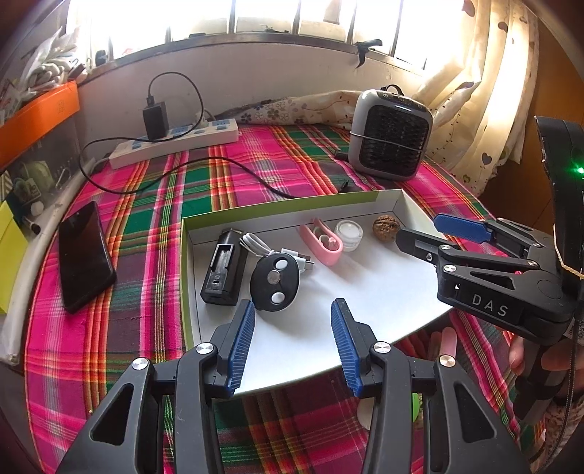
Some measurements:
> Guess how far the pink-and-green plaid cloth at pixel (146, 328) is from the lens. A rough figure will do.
15 cm
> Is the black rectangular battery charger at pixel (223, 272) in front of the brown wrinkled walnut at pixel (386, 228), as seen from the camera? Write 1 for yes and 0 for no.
1
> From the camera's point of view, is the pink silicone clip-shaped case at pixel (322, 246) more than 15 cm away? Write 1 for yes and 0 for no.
1
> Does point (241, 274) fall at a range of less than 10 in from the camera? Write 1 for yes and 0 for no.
1
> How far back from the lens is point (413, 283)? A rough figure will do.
20 cm
